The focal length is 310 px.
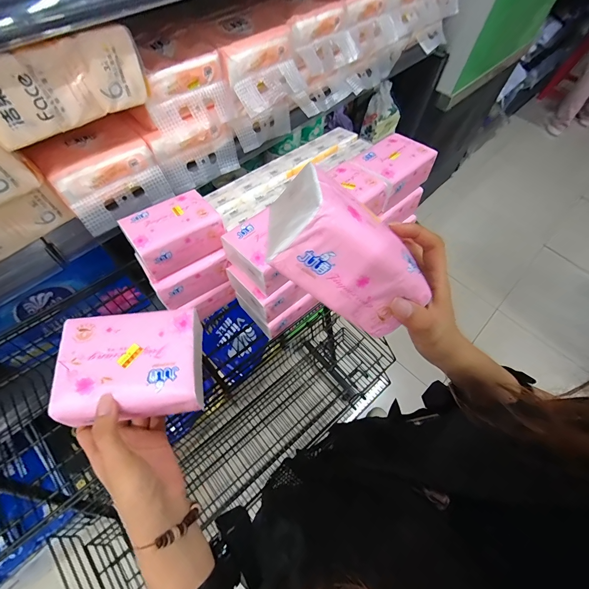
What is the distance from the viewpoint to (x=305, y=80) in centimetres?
59.5

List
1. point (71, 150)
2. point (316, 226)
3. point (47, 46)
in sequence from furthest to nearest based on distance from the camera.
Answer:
1. point (71, 150)
2. point (47, 46)
3. point (316, 226)

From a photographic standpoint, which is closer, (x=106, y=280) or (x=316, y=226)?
(x=316, y=226)

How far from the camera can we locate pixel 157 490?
0.267m

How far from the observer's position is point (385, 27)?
2.275 ft

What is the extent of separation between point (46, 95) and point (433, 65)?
113.2cm

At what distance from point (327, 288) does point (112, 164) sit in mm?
462

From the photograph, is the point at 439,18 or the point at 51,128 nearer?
the point at 51,128

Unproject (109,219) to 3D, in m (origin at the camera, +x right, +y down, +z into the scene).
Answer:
(-0.312, -0.126, 0.515)

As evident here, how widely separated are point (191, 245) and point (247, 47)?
0.372m

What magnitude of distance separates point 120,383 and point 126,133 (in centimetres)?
45.4

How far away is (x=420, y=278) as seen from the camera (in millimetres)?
230

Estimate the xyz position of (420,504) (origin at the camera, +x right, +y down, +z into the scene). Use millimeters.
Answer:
(186, 309, 451)

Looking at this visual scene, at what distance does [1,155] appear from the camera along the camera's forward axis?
0.388 m

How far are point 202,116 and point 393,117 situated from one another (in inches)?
32.97

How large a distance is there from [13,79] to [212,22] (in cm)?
35.2

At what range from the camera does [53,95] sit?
38.4 cm

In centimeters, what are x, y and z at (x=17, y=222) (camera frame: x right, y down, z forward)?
(-42.5, -11.0, 46.9)

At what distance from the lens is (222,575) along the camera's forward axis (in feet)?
0.910

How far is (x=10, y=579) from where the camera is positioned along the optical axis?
29.91 inches

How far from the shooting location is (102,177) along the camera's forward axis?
1.604 feet

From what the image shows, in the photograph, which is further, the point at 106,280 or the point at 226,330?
the point at 226,330

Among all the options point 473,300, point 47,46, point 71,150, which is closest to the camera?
point 47,46
